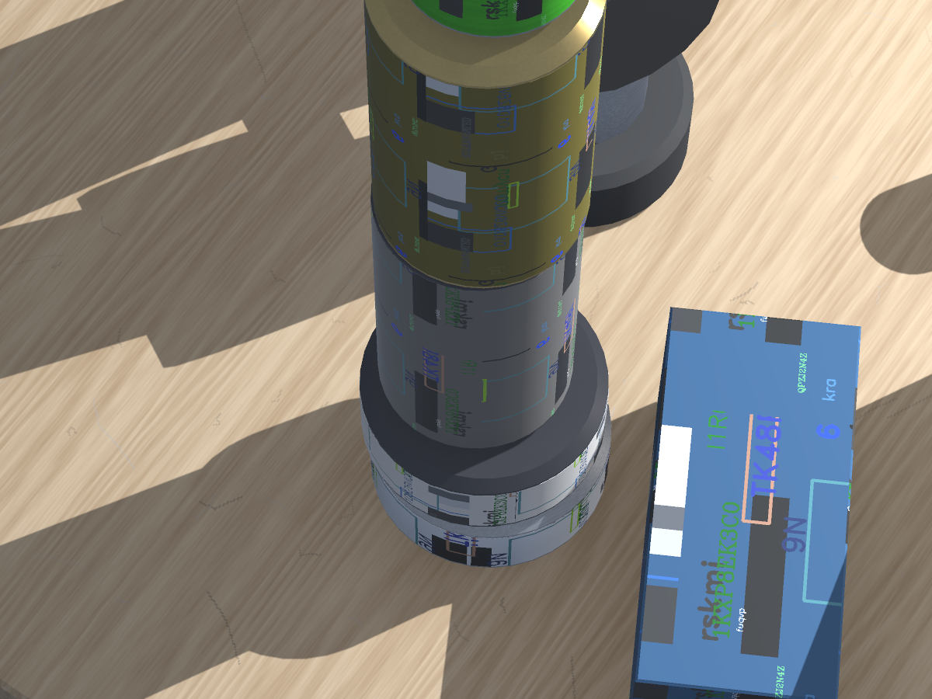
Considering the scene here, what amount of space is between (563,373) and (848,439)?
0.099m

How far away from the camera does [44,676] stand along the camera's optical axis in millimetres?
1077

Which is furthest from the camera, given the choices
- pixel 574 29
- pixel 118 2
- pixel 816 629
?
pixel 118 2

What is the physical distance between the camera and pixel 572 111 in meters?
0.855

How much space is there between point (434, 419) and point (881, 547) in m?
0.183

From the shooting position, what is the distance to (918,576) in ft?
3.595

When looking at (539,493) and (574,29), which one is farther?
(539,493)

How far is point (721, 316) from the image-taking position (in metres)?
1.058

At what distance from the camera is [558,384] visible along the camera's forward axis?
1.024 meters

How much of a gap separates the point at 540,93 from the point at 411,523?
28.4 cm

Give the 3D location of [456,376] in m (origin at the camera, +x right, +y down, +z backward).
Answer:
(-0.003, 0.009, -0.988)

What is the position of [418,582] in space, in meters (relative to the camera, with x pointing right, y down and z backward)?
(-0.017, 0.082, -1.094)

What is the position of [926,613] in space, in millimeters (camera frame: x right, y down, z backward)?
(162, 93, -1089)

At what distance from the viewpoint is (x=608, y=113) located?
44.02 inches

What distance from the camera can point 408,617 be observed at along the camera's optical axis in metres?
1.088

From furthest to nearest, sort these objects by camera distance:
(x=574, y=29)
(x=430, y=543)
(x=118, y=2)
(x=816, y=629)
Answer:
(x=118, y=2) > (x=430, y=543) > (x=816, y=629) > (x=574, y=29)

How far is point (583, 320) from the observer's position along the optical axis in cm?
106.5

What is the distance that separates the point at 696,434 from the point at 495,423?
0.070 meters

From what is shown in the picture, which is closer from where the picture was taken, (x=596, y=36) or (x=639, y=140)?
(x=596, y=36)

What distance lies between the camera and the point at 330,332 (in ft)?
3.734

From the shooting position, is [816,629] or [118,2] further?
[118,2]

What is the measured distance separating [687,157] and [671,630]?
234 millimetres

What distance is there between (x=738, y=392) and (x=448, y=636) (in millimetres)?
136
